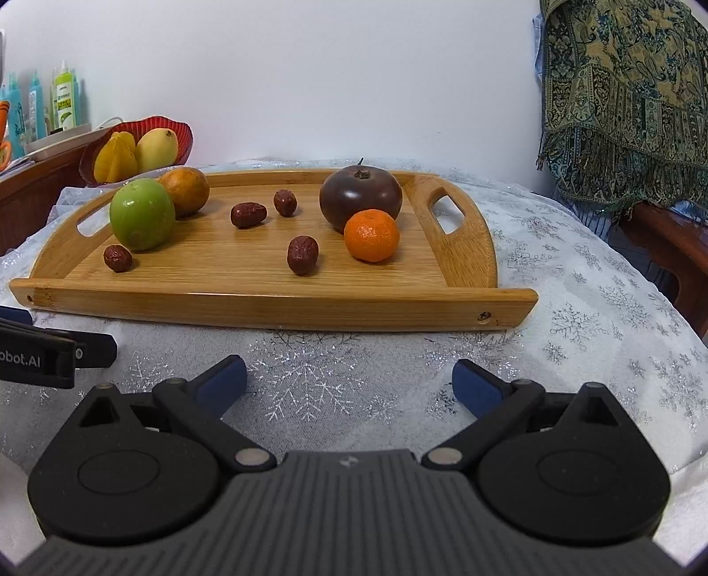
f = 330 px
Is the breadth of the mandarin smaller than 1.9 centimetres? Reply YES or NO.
NO
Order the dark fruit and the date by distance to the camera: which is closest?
the date
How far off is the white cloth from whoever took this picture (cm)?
around 23.0 centimetres
